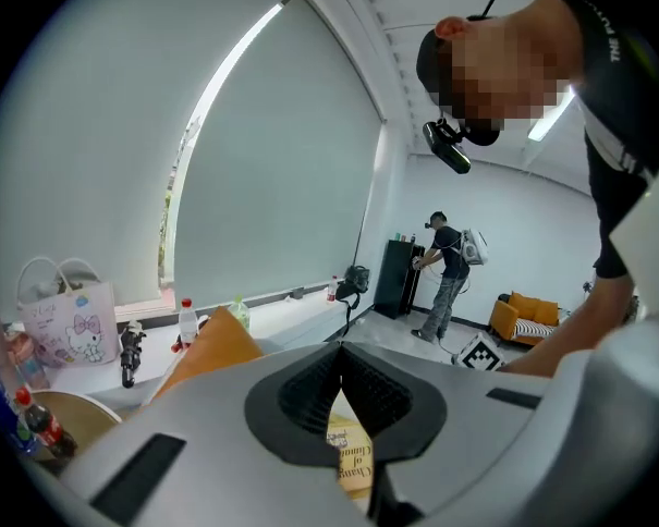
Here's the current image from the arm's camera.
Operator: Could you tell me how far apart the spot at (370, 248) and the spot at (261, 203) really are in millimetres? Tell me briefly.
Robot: The distance of the spot at (370, 248) from the spot at (261, 203) is about 1397mm.
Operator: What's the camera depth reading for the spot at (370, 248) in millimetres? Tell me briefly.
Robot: The spot at (370, 248) is at a depth of 1892mm.
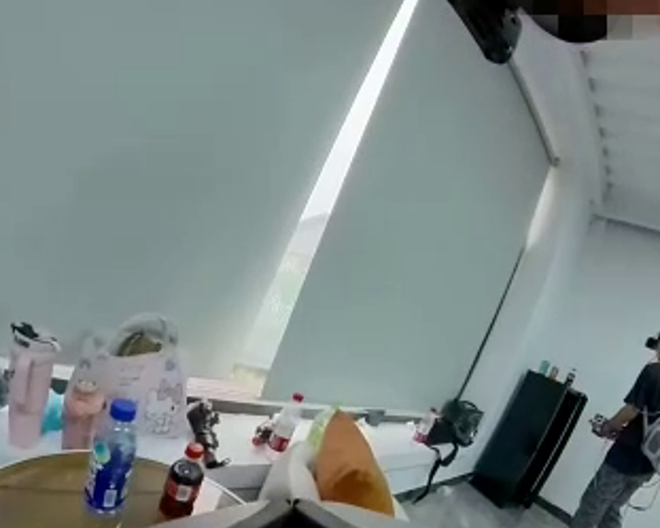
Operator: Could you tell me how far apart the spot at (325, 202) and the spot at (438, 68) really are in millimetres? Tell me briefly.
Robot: The distance of the spot at (325, 202) from the spot at (438, 68) is about 812mm.
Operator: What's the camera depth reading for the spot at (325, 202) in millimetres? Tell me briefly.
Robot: The spot at (325, 202) is at a depth of 1113mm.
